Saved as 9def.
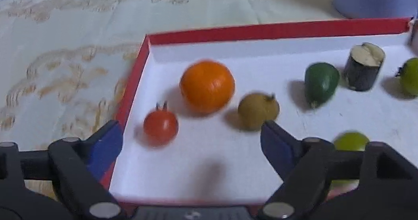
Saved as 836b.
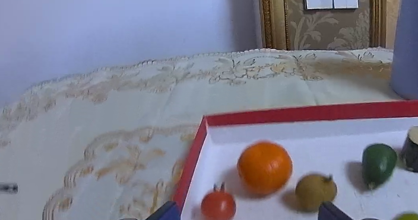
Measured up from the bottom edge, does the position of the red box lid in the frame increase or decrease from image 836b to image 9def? Increase
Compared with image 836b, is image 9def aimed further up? No
